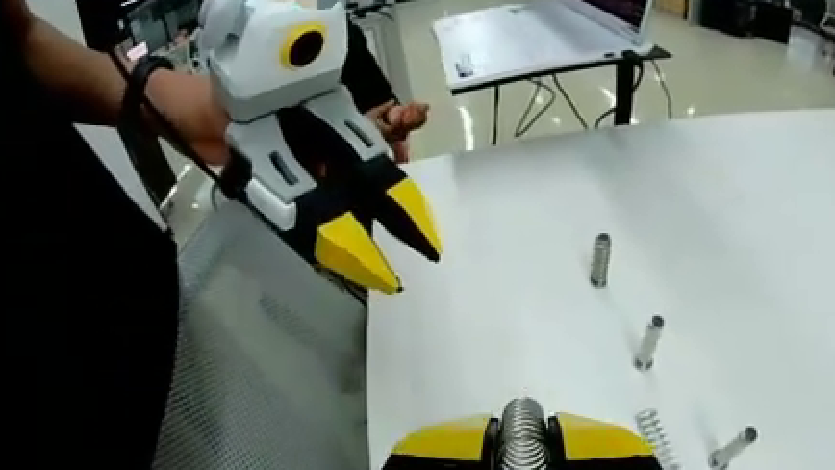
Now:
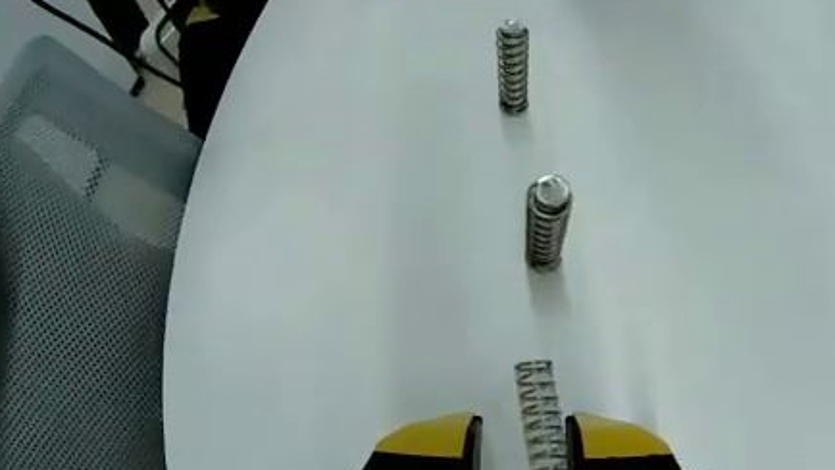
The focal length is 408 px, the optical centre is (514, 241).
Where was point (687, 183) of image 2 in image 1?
[705, 309]
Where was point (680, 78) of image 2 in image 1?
[689, 245]
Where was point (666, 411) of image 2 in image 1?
[719, 426]
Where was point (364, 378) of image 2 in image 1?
hidden
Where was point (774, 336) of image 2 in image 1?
[770, 378]
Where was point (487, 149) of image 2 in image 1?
[590, 308]
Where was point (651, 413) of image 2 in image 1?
[711, 429]
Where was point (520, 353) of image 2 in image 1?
[636, 411]
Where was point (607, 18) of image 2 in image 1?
[637, 211]
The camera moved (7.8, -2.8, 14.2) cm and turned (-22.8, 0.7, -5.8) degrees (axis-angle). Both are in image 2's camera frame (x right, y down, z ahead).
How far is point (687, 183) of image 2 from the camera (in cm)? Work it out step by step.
In image 1: (705, 309)
Lens distortion: too large to triangulate
Depth ≈ 19.9 cm
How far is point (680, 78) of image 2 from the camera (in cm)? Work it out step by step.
In image 1: (689, 245)
Lens distortion: too large to triangulate
Depth ≈ 23.4 cm
